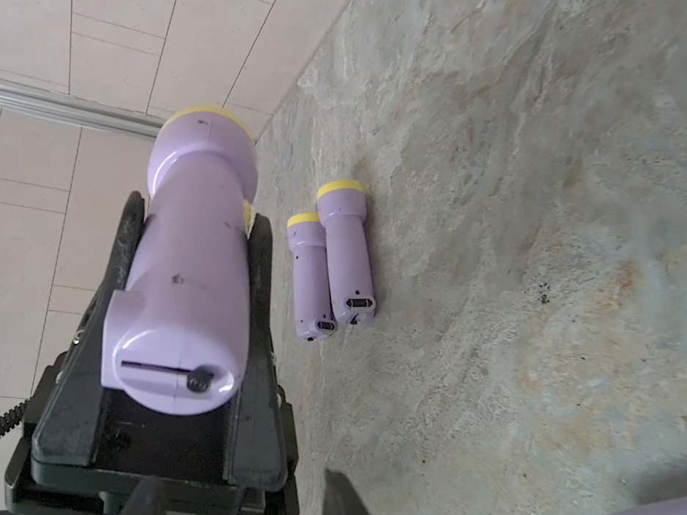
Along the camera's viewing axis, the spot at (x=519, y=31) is 13.9 inches out.
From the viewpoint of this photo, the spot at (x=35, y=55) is 25.1 inches away.
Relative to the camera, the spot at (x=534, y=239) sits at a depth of 12.8 inches.
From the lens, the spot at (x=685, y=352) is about 9.9 inches away.
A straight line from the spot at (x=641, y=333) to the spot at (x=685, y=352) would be 0.7 inches long.
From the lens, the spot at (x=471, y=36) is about 15.5 inches away.
